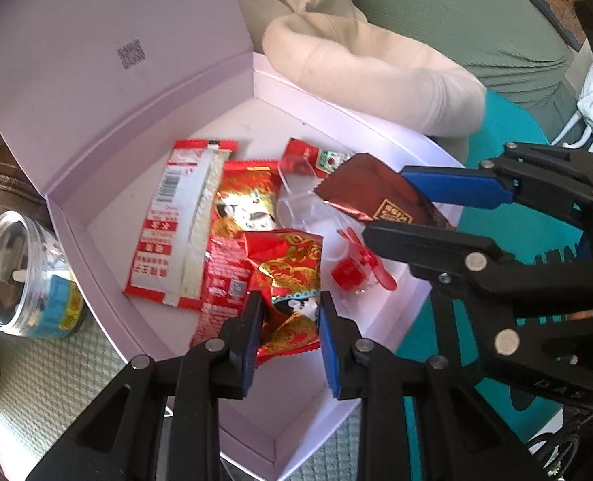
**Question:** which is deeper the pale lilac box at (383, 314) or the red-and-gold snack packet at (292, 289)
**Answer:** the pale lilac box

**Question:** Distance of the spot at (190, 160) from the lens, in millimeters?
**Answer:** 177 mm

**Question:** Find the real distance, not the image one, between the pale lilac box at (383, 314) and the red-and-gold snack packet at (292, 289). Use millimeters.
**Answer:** 78 mm

